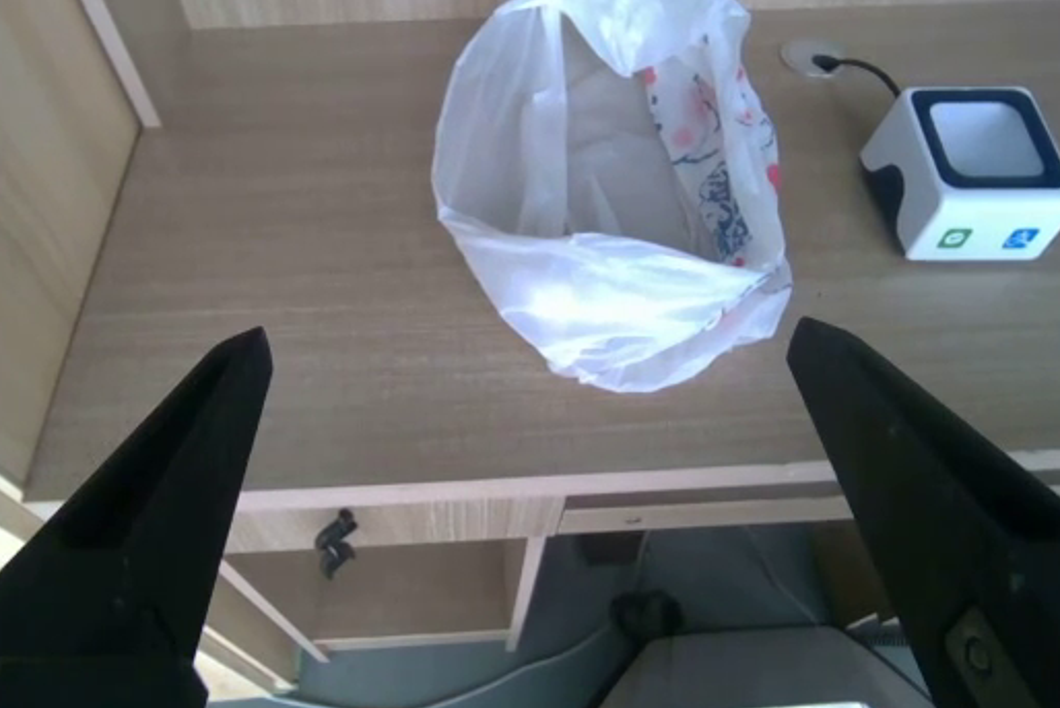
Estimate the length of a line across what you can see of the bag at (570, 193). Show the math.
Real size ≈ 22.4 cm
Edges: (438, 208), (778, 170)
Size in pixels = √((778 − 438)² + (208 − 170)²) = 342 px
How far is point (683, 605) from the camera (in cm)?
103.8
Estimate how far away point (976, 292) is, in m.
0.465
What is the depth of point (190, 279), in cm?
47.0
